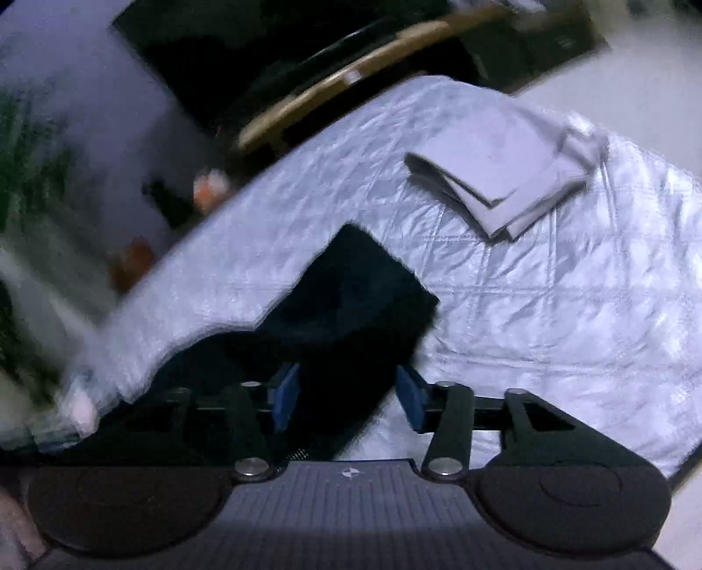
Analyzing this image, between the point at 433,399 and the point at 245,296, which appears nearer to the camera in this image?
the point at 433,399

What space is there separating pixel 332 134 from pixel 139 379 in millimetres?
509

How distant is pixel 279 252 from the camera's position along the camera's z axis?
1.249 feet

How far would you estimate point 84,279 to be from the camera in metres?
1.045

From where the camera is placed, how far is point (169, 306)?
1.550 ft

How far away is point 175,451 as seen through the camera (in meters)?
0.056

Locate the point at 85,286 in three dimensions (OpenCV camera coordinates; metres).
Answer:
(-1.127, -0.042, 1.045)

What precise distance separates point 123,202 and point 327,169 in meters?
1.334

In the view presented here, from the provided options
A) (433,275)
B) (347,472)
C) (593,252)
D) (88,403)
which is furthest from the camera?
(88,403)

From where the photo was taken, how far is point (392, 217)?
309 mm

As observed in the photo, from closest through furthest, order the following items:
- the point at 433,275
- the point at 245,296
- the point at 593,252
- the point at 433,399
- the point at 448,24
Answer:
1. the point at 433,399
2. the point at 593,252
3. the point at 433,275
4. the point at 245,296
5. the point at 448,24

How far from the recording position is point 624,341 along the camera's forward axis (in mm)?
142

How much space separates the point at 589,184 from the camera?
0.209 meters

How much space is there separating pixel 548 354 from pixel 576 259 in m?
0.074

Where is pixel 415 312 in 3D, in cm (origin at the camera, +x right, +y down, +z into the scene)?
(4.2, 1.1, 21.3)

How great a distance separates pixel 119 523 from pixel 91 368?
791 millimetres

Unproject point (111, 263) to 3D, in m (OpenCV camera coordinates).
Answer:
(-1.200, -0.165, 1.304)

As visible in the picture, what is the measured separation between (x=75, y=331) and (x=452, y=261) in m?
1.533

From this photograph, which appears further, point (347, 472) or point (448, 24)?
point (448, 24)

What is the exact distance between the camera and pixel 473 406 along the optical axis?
0.083 metres

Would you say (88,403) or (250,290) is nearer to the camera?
(250,290)

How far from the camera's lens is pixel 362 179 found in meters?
0.383

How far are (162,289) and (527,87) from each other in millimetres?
1500
